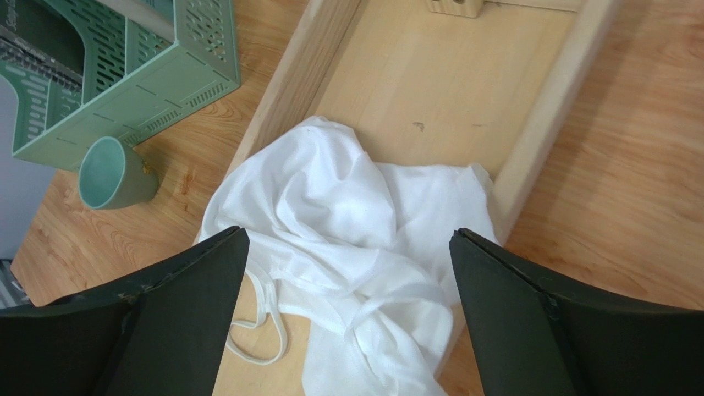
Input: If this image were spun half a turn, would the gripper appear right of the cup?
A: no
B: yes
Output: A
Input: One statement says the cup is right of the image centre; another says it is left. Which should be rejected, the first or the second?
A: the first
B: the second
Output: A
